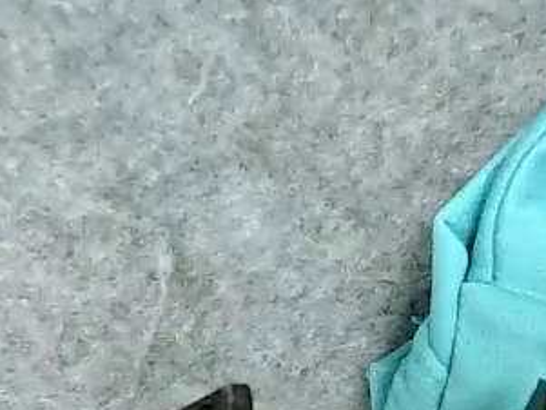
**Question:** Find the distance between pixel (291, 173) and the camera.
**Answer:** approx. 159 mm

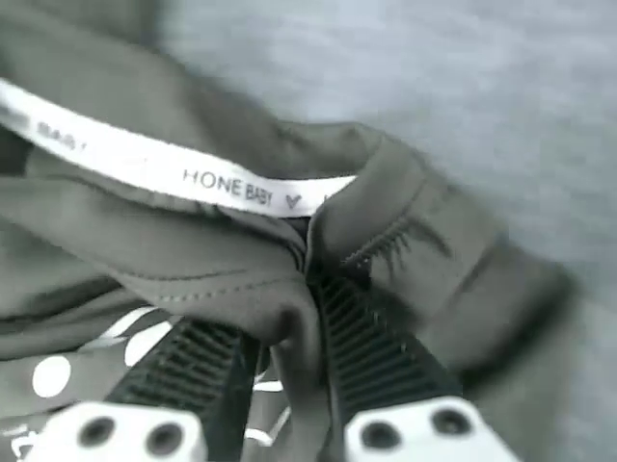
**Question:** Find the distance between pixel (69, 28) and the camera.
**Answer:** approx. 107 mm

